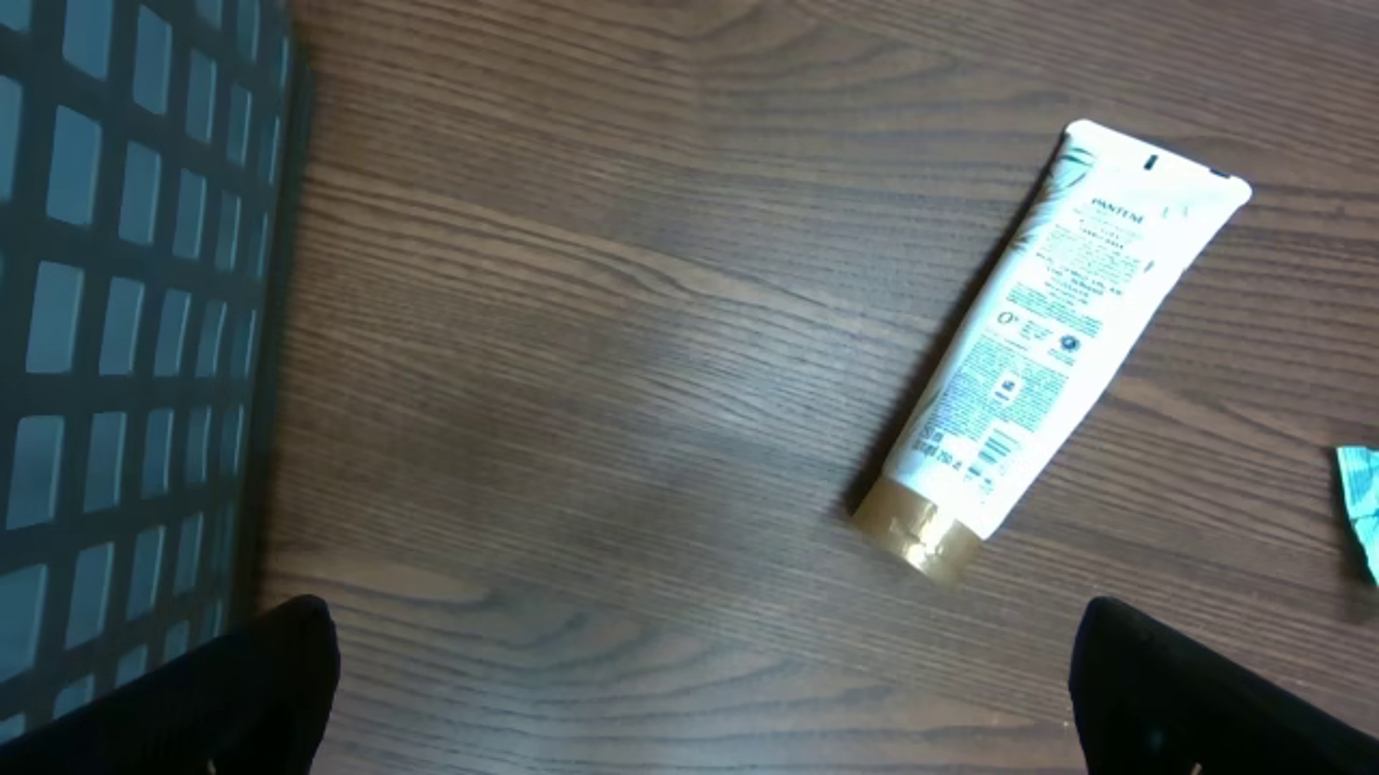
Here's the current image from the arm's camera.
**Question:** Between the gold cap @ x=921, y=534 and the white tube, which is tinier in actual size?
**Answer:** gold cap

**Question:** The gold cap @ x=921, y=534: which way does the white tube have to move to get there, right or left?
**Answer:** left

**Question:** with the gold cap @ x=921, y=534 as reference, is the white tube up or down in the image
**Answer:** up

